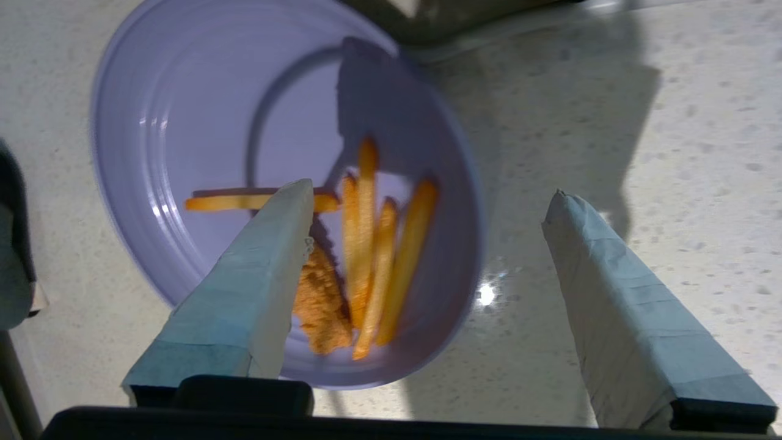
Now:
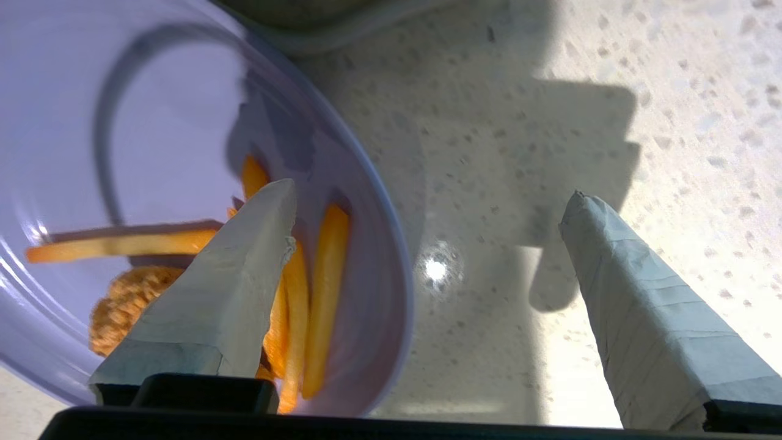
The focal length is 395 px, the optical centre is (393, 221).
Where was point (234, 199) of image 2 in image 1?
[347, 172]
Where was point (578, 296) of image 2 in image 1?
hidden
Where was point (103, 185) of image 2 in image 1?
[249, 154]
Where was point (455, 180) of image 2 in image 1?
[525, 169]
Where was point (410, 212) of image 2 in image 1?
[484, 193]
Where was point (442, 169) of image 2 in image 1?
[515, 159]
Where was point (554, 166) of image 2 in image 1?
[609, 163]
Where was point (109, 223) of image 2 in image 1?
[244, 185]
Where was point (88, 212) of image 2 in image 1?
[232, 174]
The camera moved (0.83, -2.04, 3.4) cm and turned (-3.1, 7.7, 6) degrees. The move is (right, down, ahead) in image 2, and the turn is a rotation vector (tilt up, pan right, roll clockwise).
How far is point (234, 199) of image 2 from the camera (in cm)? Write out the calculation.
Same point in image 1: (347, 172)
Lens distortion: small
With the camera's turn undone = (347, 172) rotated by (3.1, -7.7, -6) degrees = (285, 157)
Shift in x = 285 - 234 = 51 px
Pixels from centre = 285 - 393 = -108 px
Depth = (focal length × move right - pixels from centre × move ahead) / shift = (395 × 0.83 - (-108) × 3.4) / 51 = (327.85 - (-367.2)) / 51 = 695.05 / 51 = 13.6 cm
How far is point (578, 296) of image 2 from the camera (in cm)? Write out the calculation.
Same point in image 1: hidden, so can't triangulate
Depth by eye ≈ 14.2 cm
